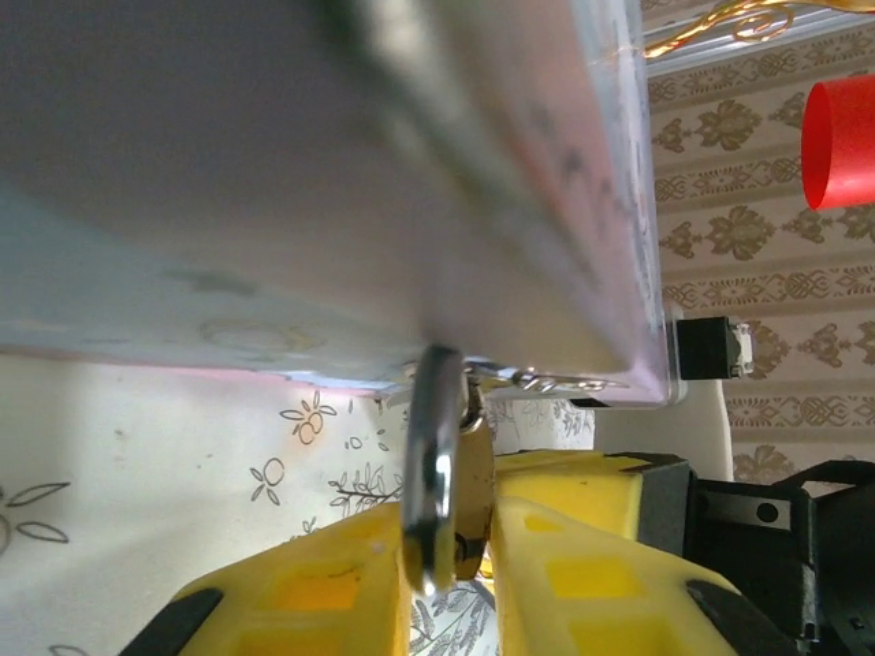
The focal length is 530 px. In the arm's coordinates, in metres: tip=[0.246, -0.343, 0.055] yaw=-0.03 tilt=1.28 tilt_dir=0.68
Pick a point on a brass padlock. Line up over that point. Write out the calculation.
Brass padlock: pixel (475, 485)
Spot straight below the gripper: (273, 516)
Gap right in the picture ≈ -0.002 m
Gap up in the picture ≈ 0.007 m
Picture right, in the arm's axes = (cos(yaw), sin(yaw)) = (cos(-0.03), sin(-0.03)) = (1.000, -0.030)
Picture up, in the arm's axes = (-sin(yaw), cos(yaw)) = (0.030, 1.000)
Move = gap right * picture right + gap up * picture up = -0.002 * (1.000, -0.030) + 0.007 * (0.030, 1.000) = (-0.002, 0.007) m
New position = tip + move = (0.246, -0.343) + (-0.002, 0.007) = (0.244, -0.336) m
Distance to move = sqrt((-0.002)^2 + 0.007^2) = 0.007 m
Lined up before the move (within 0.02 m)? 0.007 < 0.02, so yes
